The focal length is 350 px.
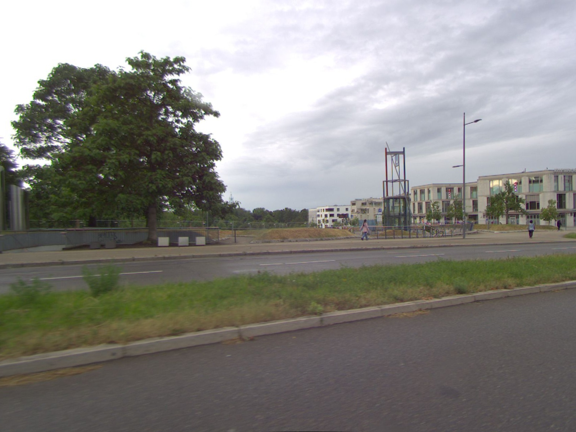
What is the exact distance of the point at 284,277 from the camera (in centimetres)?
749

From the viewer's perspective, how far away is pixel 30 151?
95.8 feet

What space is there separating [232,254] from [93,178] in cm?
880

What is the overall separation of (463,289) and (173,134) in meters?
18.9

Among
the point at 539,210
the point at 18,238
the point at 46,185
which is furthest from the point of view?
the point at 539,210

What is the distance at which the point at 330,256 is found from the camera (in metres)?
13.3

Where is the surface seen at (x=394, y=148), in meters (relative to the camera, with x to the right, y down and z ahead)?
(15.21, -9.18, 49.69)

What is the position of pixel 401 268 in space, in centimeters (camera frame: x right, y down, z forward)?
(270, 120, 819)

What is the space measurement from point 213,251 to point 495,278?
10108mm

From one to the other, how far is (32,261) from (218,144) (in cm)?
1417

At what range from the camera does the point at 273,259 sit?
12.3 m

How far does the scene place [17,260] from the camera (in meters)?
11.4

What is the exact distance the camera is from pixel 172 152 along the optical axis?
20125 millimetres

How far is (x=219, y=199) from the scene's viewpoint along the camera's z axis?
2553 centimetres

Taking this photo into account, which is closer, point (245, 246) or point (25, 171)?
point (245, 246)

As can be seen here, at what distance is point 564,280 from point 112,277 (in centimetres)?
938

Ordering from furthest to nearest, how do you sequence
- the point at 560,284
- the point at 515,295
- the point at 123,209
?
the point at 123,209 → the point at 560,284 → the point at 515,295

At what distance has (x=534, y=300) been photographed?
20.6ft

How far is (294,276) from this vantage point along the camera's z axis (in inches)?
296

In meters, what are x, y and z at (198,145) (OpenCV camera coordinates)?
(-4.99, -3.77, 20.23)

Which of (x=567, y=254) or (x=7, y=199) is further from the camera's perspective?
(x=7, y=199)

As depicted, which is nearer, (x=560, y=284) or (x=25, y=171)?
(x=560, y=284)

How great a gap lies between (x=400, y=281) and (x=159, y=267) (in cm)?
705
